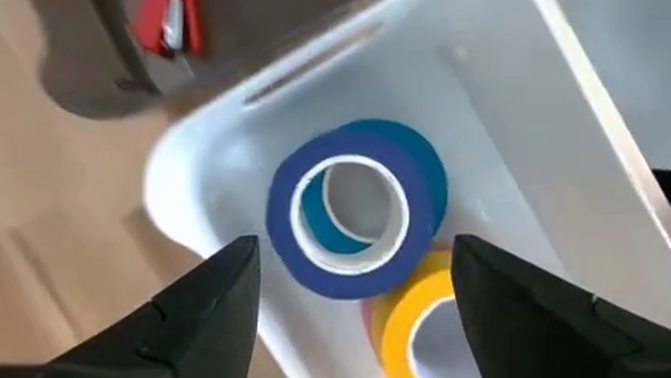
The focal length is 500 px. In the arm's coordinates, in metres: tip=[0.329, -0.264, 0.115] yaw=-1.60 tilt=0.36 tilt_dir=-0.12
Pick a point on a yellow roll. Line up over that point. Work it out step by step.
Yellow roll: pixel (415, 324)
Spot straight below the gripper: (333, 213)
Gap right in the image ≈ 0.027 m
Gap up in the image ≈ -0.037 m
Image right, in the arm's axes = (cos(yaw), sin(yaw)) = (cos(-1.60), sin(-1.60)) = (-0.029, -1.000)
Image up, in the arm's axes = (-sin(yaw), cos(yaw)) = (1.000, -0.029)
Move = gap right × image right + gap up × image up = 0.027 × (-0.029, -1.000) + (-0.037) × (1.000, -0.029) = (-0.038, -0.026) m
New position = tip + move = (0.329, -0.264) + (-0.038, -0.026) = (0.291, -0.290) m
Length of the move = √((-0.038)² + (-0.026)²) = 0.046 m
Lined up before moving (within 0.02 m)? 0.046 ≥ 0.02, so no
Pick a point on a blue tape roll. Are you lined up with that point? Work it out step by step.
Blue tape roll: pixel (360, 275)
Spot straight below the gripper: (333, 213)
Gap right in the image ≈ 0.008 m
Gap up in the image ≈ -0.020 m
Image right, in the arm's axes = (cos(yaw), sin(yaw)) = (cos(-1.60), sin(-1.60)) = (-0.029, -1.000)
Image up, in the arm's axes = (-sin(yaw), cos(yaw)) = (1.000, -0.029)
Move = gap right × image right + gap up × image up = 0.008 × (-0.029, -1.000) + (-0.020) × (1.000, -0.029) = (-0.020, -0.007) m
New position = tip + move = (0.329, -0.264) + (-0.020, -0.007) = (0.309, -0.271) m
Length of the move = √((-0.020)² + (-0.007)²) = 0.021 m
Lined up (within 0.02 m)? 0.021 ≥ 0.02, so no
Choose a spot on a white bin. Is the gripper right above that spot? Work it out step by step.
White bin: pixel (446, 62)
Spot straight below the gripper: (333, 213)
Gap right in the image ≈ 0.049 m
Gap up in the image ≈ 0.064 m
Image right, in the arm's axes = (cos(yaw), sin(yaw)) = (cos(-1.60), sin(-1.60)) = (-0.029, -1.000)
Image up, in the arm's axes = (-sin(yaw), cos(yaw)) = (1.000, -0.029)
Move = gap right × image right + gap up × image up = 0.049 × (-0.029, -1.000) + 0.064 × (1.000, -0.029) = (0.063, -0.051) m
New position = tip + move = (0.329, -0.264) + (0.063, -0.051) = (0.392, -0.315) m
Length of the move = √(0.063² + (-0.051)²) = 0.081 m
Lined up (within 0.02 m)? 0.081 ≥ 0.02, so no
